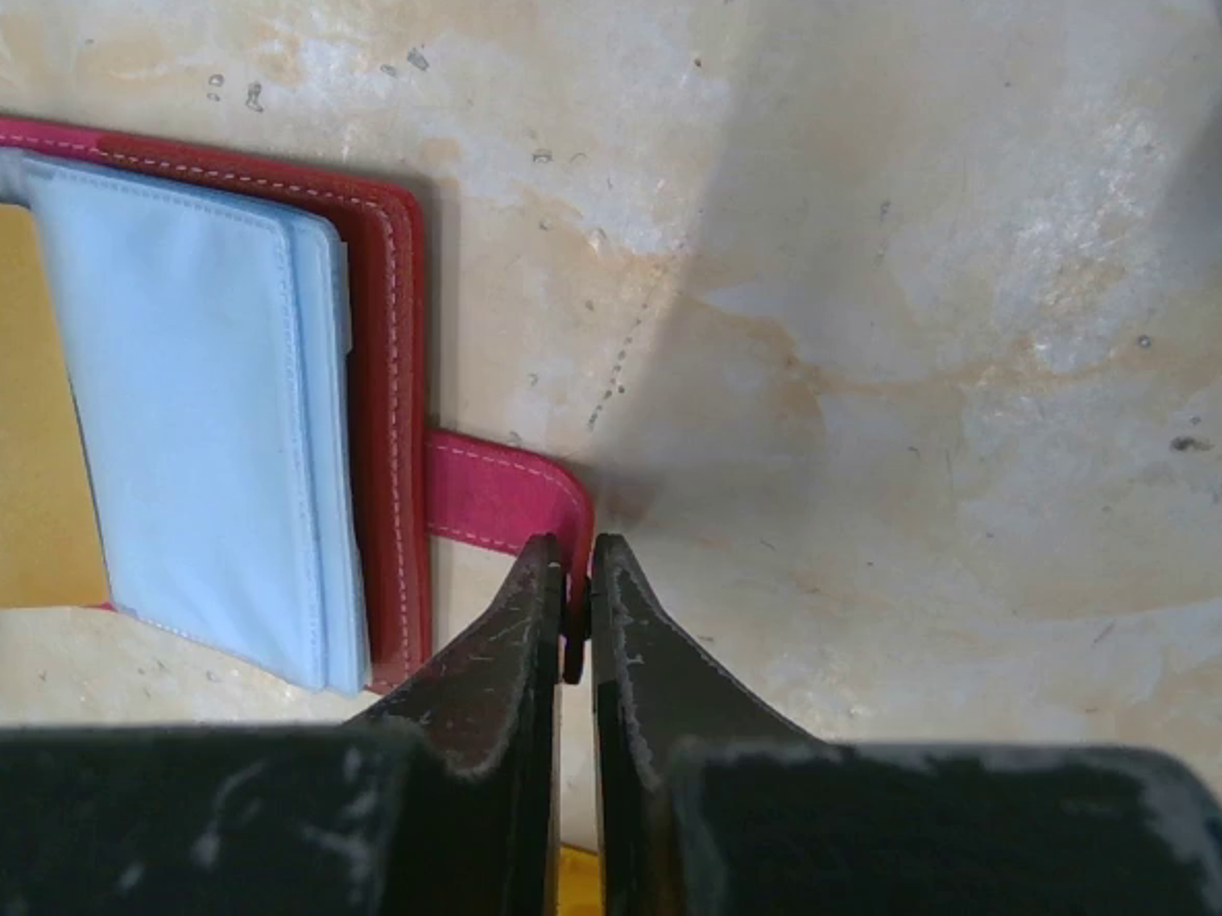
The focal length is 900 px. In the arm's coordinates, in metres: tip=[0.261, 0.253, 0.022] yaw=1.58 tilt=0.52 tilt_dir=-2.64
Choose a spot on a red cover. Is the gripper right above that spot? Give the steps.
Red cover: pixel (505, 497)
Where the gripper would land: (594, 527)
Gap right in the picture ~ -0.015 m
Gap up in the picture ~ 0.005 m
Picture right, in the arm's axes = (cos(yaw), sin(yaw)) = (cos(1.58), sin(1.58)) = (-0.009, 1.000)
Picture up, in the arm's axes = (-sin(yaw), cos(yaw)) = (-1.000, -0.009)
Move = gap right * picture right + gap up * picture up = -0.015 * (-0.009, 1.000) + 0.005 * (-1.000, -0.009) = (-0.005, -0.015) m
New position = tip + move = (0.261, 0.253) + (-0.005, -0.015) = (0.256, 0.238) m
Distance to move = sqrt((-0.005)**2 + (-0.015)**2) = 0.016 m
Lined up (within 0.02 m)? 0.016 < 0.02, so yes
